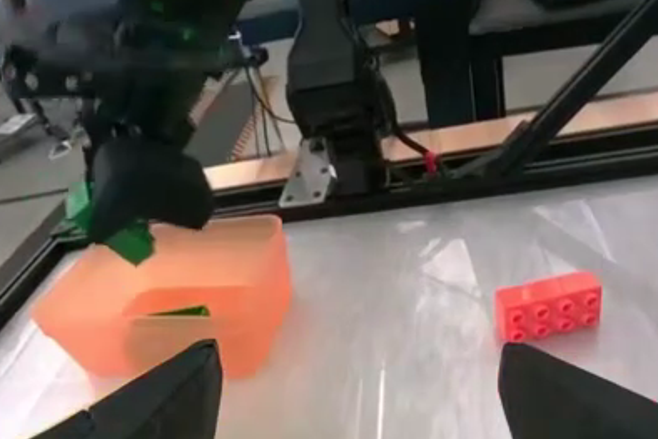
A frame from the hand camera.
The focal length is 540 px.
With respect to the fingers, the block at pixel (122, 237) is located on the left.
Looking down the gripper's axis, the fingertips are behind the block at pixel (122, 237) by 0.18 m.
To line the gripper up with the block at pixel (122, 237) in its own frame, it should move 0.11 m left and 0.03 m down.
